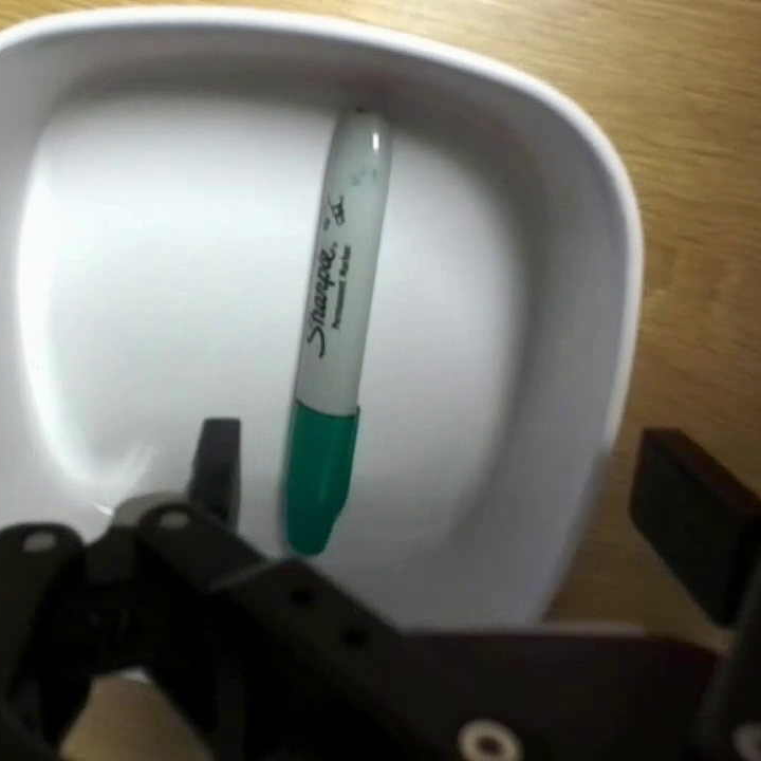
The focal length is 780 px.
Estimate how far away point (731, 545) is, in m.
0.127
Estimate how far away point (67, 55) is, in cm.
19.9
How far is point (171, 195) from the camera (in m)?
0.236
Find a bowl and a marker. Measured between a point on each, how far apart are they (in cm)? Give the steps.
Bowl: pixel (124, 130), depth ≈ 23.0 cm
Marker: pixel (326, 415), depth ≈ 24.8 cm
Difference in the image plane ≈ 10.5 cm
Depth difference = 24.8 - 23.0 = 1.8 cm
Distance = √(difference in the image plane² + depth difference²) = √(10.5² + 1.8²) = 10.7 cm
